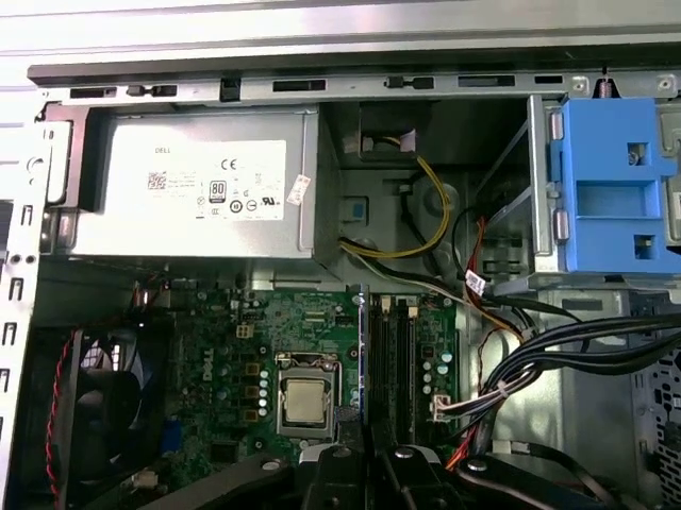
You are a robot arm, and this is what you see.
Along the viewing direction, how far away is the chunky light-blue drive-bay latch at pixel [617, 196]? A rough figure will do.
Its depth is about 191 millimetres.
what is distance of the spot at [367, 63] to the camera
A rough figure will do.
That's 203 millimetres.
Pick the farther one: the spot at [334, 378] or the power supply at pixel [196, 181].
I think the spot at [334, 378].
Please estimate how far the power supply at pixel [196, 181] lies from the chunky light-blue drive-bay latch at pixel [617, 196]. A rough figure will do.
Somewhere around 205 millimetres.
Can you tell how far the spot at [675, 162] is from the camera? A rough figure will do.
The spot at [675, 162] sits about 188 millimetres away.
Tell me how far into the scene the spot at [648, 293] sits, measured from the camera. A rough figure will do.
305 millimetres, roughly.
Can you tell me which is farther away, the spot at [279, 413] or the spot at [92, 177]?
The spot at [279, 413] is further.
